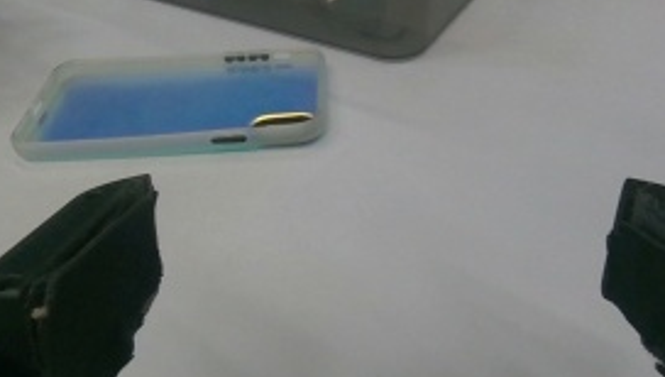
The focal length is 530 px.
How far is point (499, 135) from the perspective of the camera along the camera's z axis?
24.0 centimetres

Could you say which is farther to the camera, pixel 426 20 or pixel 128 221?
pixel 426 20

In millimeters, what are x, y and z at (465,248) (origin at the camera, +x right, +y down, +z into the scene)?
(49, 22, 196)

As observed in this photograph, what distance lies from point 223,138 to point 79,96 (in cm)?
9.4

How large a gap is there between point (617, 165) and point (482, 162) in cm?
5.5

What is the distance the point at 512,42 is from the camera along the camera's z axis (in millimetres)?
296

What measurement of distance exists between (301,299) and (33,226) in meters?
0.118

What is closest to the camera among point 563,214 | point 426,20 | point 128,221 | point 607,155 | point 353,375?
point 128,221

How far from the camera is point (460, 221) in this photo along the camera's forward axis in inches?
8.09

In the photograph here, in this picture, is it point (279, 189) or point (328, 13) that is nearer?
point (279, 189)

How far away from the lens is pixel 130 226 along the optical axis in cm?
7.8

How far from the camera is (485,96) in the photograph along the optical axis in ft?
0.859

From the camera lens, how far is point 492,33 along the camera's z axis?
0.305 meters

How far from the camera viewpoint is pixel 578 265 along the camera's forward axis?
0.616 feet

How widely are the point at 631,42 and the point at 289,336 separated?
248mm

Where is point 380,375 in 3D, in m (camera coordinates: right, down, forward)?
(0.014, 0.057, 0.163)

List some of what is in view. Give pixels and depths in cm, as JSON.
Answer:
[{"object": "case", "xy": [177, 106], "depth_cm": 26.5}]

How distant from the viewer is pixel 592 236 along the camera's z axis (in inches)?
7.75
